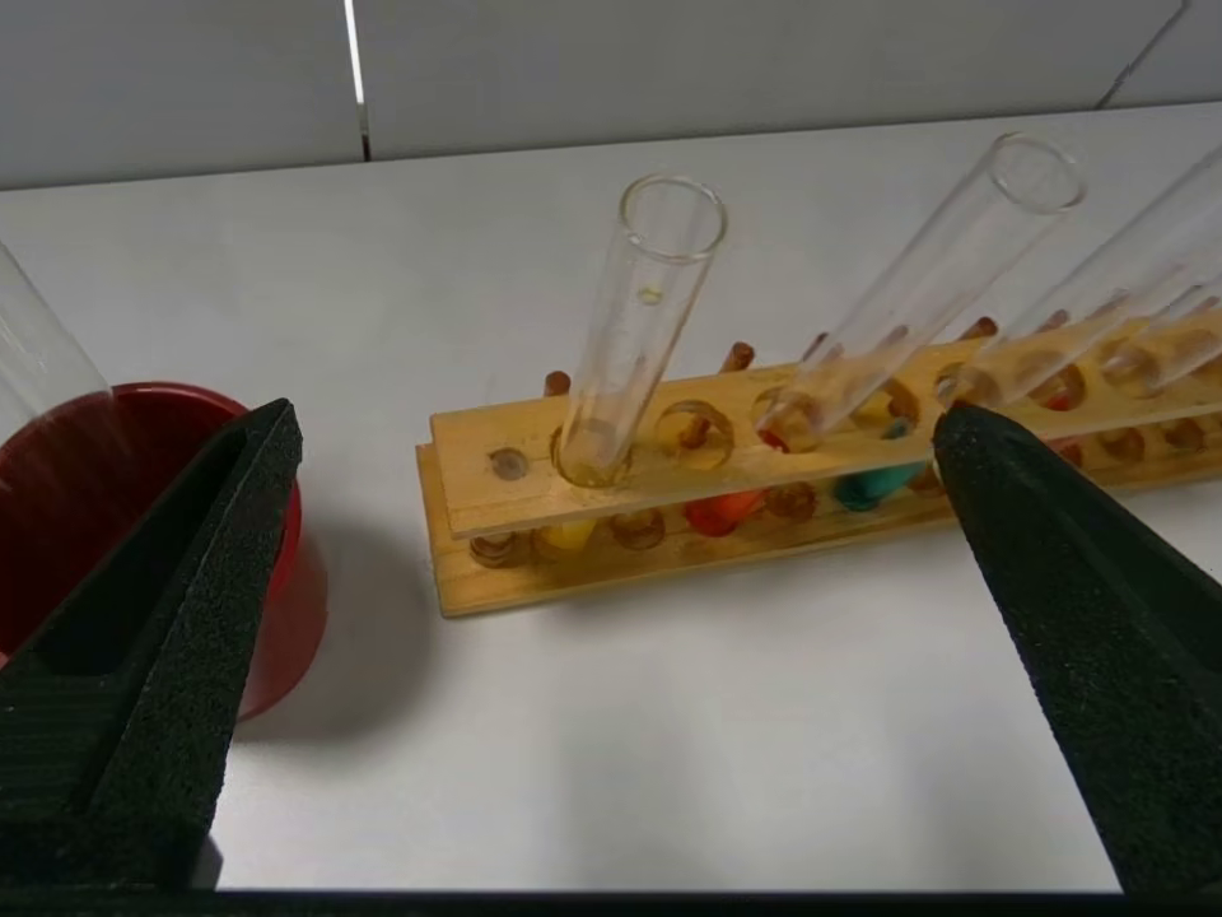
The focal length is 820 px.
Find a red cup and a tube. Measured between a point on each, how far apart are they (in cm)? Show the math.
Red cup: pixel (35, 530), depth: about 21.9 cm
Tube: pixel (1020, 189), depth: about 14.7 cm
Gap in the image plane: about 23.4 cm
Depth gap = 21.9 - 14.7 = 7.2 cm
Straight-line distance = sqrt(gap in the image plane^2 + depth gap^2) = sqrt(23.4^2 + 7.2^2) = 24.5 cm
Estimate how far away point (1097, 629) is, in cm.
8.5
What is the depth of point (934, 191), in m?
0.411
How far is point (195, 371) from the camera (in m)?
0.327
